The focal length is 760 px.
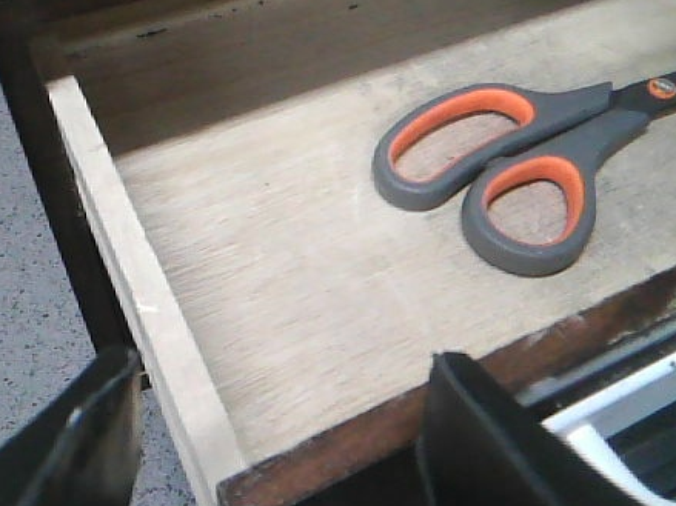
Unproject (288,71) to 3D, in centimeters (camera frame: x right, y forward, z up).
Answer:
(-2.0, 30.7, 7.5)

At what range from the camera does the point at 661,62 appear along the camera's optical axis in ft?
1.074

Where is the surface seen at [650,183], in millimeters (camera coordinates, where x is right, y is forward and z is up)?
(112, 283, 26)

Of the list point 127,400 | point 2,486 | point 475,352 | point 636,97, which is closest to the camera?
point 2,486

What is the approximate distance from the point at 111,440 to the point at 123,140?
200mm

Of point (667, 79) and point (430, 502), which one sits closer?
point (430, 502)

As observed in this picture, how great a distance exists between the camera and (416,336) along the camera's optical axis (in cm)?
24.1

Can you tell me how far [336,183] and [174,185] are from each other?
2.31 inches

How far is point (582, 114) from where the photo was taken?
0.955 ft

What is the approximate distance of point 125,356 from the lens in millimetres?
105

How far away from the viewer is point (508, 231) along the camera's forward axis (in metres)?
0.266

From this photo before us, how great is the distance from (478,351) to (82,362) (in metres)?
0.206

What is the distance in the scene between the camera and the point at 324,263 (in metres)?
0.255

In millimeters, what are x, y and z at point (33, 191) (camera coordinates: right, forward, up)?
(-176, 428, 35)

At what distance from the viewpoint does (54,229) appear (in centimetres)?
25.9

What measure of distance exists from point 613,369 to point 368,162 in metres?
0.134

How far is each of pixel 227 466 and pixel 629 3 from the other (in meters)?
0.295

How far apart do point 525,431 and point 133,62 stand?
0.835ft

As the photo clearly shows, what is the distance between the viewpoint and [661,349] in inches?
6.90

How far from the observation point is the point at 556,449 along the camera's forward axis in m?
0.089

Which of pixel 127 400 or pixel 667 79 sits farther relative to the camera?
pixel 667 79

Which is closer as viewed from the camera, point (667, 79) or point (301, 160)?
point (301, 160)

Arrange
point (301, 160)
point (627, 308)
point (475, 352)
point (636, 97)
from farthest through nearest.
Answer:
point (636, 97) → point (301, 160) → point (475, 352) → point (627, 308)
